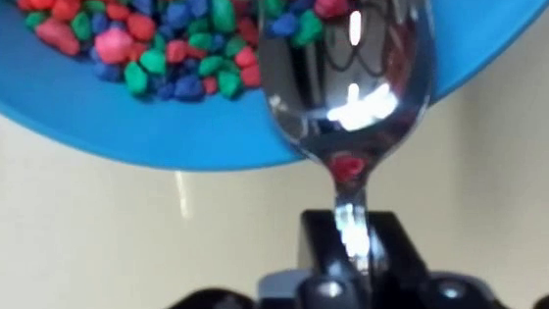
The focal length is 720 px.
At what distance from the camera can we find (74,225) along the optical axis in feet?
0.834

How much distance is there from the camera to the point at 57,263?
0.856 ft

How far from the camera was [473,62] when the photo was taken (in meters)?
0.181

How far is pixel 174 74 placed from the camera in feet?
0.599

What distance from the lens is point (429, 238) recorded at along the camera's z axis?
304mm

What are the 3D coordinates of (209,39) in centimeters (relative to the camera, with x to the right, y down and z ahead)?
(-1.7, -2.9, 18.4)

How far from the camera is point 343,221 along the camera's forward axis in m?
0.159

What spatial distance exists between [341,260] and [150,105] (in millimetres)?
67

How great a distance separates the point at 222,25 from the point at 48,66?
45 millimetres

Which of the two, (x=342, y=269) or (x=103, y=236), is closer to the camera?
(x=342, y=269)

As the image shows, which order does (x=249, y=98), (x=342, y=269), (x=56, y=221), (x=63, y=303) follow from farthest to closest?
(x=63, y=303) → (x=56, y=221) → (x=249, y=98) → (x=342, y=269)

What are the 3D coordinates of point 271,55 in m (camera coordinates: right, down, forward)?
(-0.001, -0.024, 0.173)

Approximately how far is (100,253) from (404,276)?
15.6 centimetres

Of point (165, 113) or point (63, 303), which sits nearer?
point (165, 113)

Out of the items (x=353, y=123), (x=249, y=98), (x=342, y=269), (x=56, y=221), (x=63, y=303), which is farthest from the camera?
(x=63, y=303)

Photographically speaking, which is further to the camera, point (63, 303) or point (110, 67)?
point (63, 303)

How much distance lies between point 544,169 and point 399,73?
0.157 metres

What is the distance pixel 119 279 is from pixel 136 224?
0.027 meters

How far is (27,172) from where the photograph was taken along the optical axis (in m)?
0.238

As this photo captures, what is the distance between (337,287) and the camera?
0.417 feet

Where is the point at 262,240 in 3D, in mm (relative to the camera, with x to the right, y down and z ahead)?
(-5, 34, 281)

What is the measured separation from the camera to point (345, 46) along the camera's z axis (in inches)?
6.71

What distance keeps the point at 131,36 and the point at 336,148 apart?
5.8 centimetres
